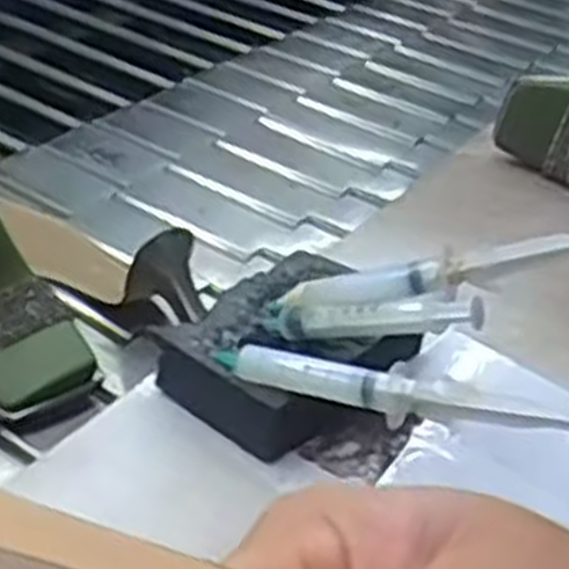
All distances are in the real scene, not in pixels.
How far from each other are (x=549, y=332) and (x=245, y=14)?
70.2 cm

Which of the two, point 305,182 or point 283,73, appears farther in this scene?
point 283,73

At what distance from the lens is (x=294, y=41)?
1.155 metres

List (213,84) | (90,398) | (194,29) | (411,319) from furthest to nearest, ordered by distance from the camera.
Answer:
(194,29), (213,84), (90,398), (411,319)

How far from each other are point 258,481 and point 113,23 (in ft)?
2.406

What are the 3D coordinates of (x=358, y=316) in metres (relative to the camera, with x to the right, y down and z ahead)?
(0.034, 0.015, 0.512)

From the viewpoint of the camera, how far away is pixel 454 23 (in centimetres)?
123.8

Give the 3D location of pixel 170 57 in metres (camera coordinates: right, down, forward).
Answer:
(-0.114, -0.226, 1.061)

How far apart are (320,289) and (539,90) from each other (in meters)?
0.288

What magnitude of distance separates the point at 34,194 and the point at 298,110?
0.976ft

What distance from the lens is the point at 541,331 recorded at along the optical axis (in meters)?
0.634

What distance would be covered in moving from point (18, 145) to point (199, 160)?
0.148 m

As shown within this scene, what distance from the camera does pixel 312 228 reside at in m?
0.802

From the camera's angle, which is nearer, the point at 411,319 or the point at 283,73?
the point at 411,319

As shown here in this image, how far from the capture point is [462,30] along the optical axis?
1.223 metres

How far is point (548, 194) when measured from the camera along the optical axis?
78.4 cm

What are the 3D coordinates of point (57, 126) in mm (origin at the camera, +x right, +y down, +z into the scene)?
(-198, -137, 924)

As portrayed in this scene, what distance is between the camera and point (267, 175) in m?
0.872

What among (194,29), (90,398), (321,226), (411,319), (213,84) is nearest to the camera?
(411,319)

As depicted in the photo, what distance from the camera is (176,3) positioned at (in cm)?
123.3

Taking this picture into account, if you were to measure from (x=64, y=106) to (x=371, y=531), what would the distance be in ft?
2.584

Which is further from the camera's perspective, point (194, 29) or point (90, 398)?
point (194, 29)

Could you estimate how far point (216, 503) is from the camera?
1.618ft
